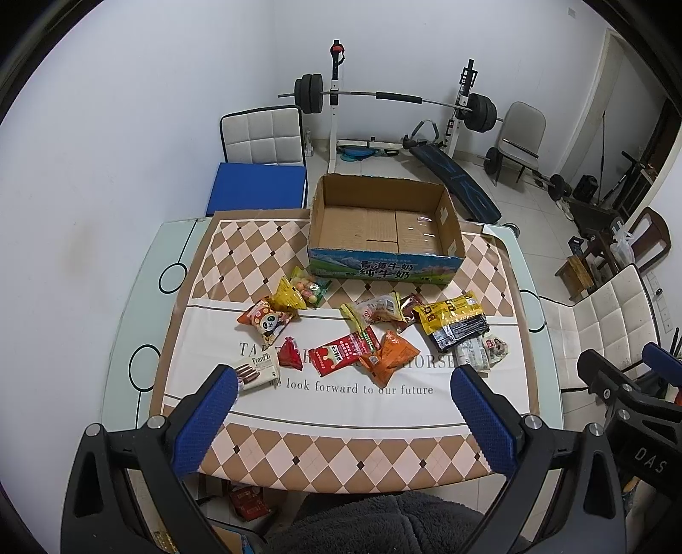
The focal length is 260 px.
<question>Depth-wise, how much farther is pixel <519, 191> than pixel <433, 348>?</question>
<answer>about 154.4 cm</answer>
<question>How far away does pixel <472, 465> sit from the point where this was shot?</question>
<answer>about 37.4 cm</answer>
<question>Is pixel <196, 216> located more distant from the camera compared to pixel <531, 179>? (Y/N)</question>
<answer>N</answer>
